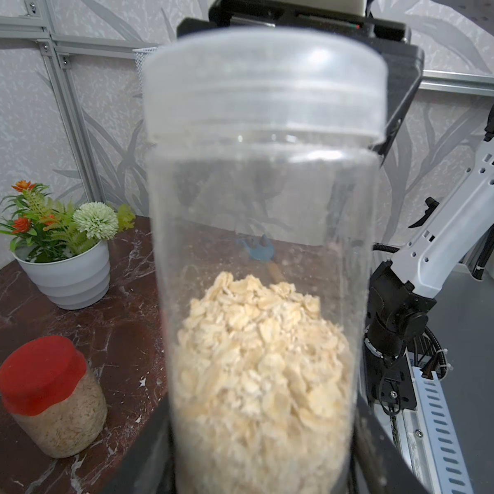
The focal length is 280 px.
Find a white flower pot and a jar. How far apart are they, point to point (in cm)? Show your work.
White flower pot: pixel (72, 280), depth ≈ 45.4 cm
Jar: pixel (47, 385), depth ≈ 27.1 cm
Offset across the image ≈ 13.1 cm
Depth offset = 45.4 - 27.1 = 18.3 cm
Total distance = √(offset across the image² + depth offset²) = √(13.1² + 18.3²) = 22.5 cm
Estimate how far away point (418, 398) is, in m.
0.424
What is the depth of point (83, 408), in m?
0.312
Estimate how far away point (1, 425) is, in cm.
35.4
